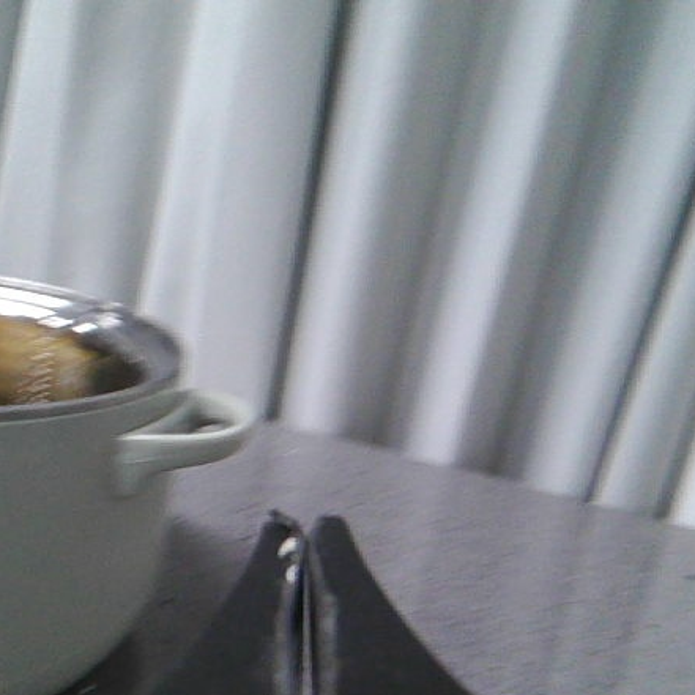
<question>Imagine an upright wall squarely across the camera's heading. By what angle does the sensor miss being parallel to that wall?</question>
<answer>11°</answer>
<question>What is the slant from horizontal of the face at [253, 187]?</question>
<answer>89°</answer>
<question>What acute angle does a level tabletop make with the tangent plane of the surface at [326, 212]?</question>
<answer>88°</answer>
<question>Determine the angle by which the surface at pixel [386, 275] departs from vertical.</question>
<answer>1°</answer>
